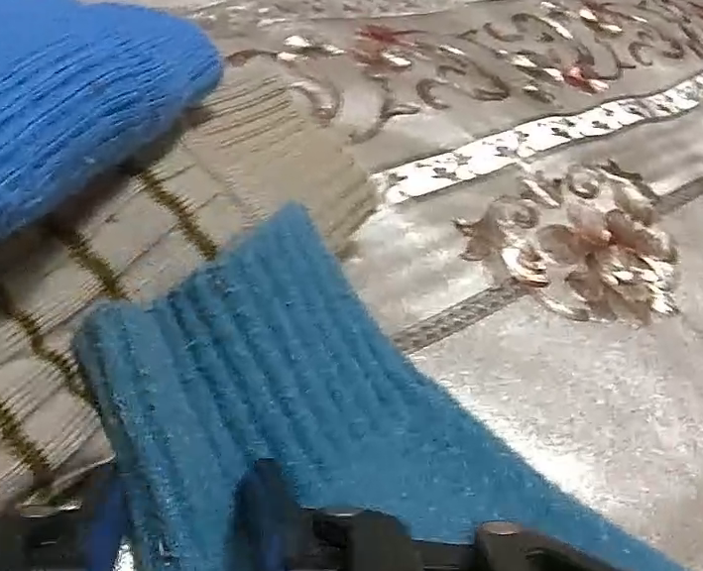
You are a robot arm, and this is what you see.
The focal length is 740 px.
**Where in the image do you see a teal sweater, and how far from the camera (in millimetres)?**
(240, 330), 148 mm

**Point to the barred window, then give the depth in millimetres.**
no barred window visible

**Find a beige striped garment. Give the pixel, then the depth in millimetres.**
(12, 350), 139 mm

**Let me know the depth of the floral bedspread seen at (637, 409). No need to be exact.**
214 mm

